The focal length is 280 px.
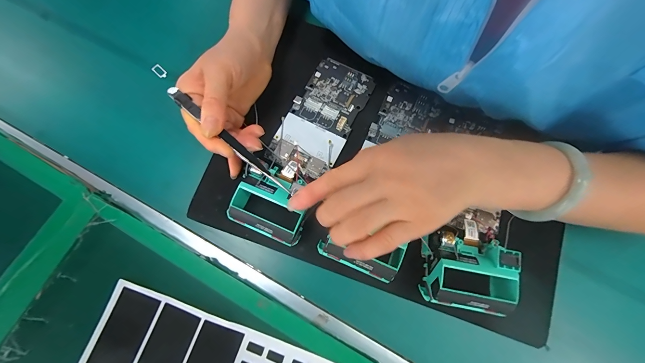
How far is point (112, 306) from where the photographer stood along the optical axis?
241 mm

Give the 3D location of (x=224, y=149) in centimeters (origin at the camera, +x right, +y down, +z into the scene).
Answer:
(-8.0, -2.6, 22.6)

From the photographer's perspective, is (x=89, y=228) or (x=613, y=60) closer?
(x=613, y=60)

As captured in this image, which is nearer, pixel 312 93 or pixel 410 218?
pixel 410 218

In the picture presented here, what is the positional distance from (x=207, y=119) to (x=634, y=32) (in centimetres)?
27.4

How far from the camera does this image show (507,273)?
0.728 ft

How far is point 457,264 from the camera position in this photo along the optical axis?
224mm

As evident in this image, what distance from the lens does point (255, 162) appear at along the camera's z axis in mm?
231

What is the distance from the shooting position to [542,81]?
0.609 feet

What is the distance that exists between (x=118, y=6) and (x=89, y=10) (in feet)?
0.178

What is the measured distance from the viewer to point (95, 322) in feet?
0.783

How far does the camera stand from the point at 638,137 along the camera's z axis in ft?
0.670

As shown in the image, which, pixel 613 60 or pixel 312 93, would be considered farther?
pixel 312 93

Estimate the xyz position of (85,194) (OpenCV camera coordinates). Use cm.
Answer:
(-22.7, 1.3, 26.5)

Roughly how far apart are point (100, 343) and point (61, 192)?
14.5cm

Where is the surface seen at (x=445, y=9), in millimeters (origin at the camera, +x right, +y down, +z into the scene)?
(83, -116, 187)

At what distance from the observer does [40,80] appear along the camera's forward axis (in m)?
0.502

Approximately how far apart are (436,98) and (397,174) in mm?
153

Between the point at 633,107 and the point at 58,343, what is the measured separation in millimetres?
485

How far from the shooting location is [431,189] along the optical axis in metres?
0.188

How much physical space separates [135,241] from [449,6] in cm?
32.1
